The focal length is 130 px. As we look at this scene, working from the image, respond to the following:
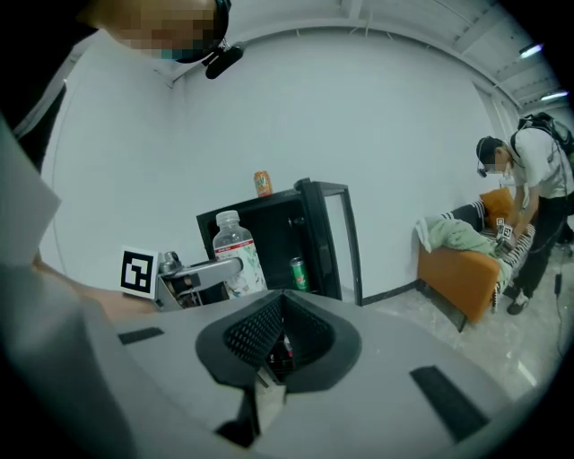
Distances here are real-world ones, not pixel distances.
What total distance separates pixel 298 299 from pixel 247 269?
140 millimetres

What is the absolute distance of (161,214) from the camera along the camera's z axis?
83.3 cm

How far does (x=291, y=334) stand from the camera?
0.093 meters

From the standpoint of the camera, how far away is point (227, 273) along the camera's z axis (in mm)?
188

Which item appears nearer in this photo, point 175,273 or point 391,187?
point 175,273

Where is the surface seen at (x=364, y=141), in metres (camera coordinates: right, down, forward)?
(0.581, -0.617, 0.808)

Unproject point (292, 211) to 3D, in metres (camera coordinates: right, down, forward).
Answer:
(0.028, -0.051, 0.457)

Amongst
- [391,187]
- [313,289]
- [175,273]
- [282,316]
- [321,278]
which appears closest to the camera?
[282,316]

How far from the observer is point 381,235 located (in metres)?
0.890

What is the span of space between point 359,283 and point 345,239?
0.281 metres

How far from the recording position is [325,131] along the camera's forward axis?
0.837 m

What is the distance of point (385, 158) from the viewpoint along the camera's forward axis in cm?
80.4

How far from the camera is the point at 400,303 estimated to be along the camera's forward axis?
87.0cm

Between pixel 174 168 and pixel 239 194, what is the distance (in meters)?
0.723

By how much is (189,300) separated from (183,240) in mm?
1064

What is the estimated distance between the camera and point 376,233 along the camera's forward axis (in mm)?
894

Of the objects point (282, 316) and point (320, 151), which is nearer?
point (282, 316)
